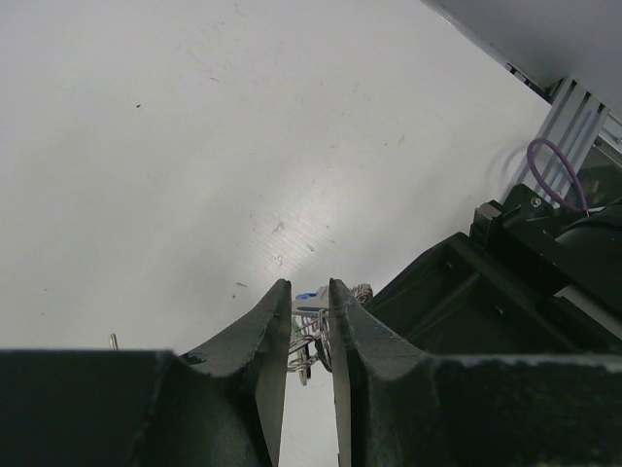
Q1. Distance from pixel 175,195 to pixel 399,45, in inches?
A1. 14.9

Q2. is pixel 26,20 closer than 40 in to the camera
A2. Yes.

Q3. What's the depth to pixel 149,22, in inches?
A3. 18.9

Q4. Give me the range from the camera to pixel 339,83. [inches]
A4. 20.5

Q5. Which has the lower depth value, pixel 399,45 or pixel 127,178?
A5. pixel 127,178

Q6. Depth of pixel 367,56 from the viewer, in inches?
A6. 21.0

Q7. Next, the distance between pixel 127,178 and pixel 339,83. [inches]
A7. 11.9

